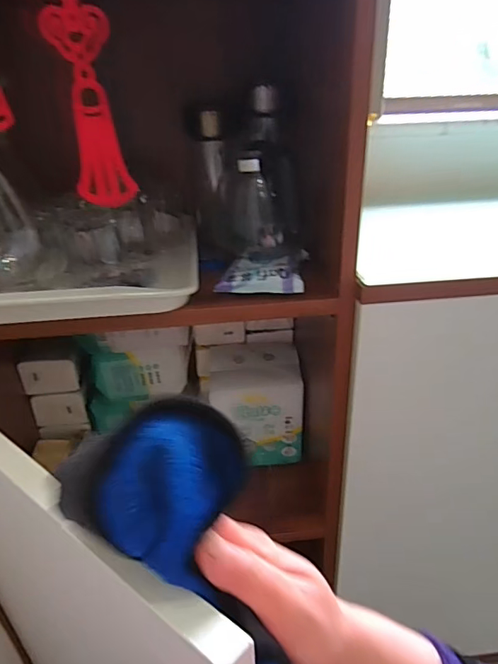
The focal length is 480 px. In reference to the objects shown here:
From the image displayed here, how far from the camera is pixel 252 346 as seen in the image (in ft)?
2.71

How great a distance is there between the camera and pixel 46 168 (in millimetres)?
522

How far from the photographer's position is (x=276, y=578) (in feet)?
0.67

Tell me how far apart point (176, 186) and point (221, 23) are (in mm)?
210

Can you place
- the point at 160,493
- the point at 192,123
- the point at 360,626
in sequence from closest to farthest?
the point at 160,493 → the point at 360,626 → the point at 192,123

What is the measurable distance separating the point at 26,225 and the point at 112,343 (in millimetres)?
290

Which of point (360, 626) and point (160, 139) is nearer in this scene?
point (360, 626)

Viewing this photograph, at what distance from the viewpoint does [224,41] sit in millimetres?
676

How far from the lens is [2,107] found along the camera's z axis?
40.9 cm

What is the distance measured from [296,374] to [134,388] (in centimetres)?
28.6

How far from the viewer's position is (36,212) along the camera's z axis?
52.8cm

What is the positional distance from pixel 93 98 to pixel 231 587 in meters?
0.38

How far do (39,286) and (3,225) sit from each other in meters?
0.07

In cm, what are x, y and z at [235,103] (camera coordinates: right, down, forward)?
(-1.8, -30.6, 71.3)

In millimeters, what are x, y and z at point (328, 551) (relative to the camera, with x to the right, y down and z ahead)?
(124, 343, 692)

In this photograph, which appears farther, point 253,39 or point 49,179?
point 253,39

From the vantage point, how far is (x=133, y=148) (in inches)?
29.44

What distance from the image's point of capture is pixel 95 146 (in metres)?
0.43

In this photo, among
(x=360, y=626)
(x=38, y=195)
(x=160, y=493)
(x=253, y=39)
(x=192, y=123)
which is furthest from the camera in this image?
(x=192, y=123)

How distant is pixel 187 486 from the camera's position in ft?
0.64

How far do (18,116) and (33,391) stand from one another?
0.47 m

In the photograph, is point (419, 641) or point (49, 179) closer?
point (419, 641)

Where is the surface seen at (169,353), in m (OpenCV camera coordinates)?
(-0.133, 0.042, 0.808)
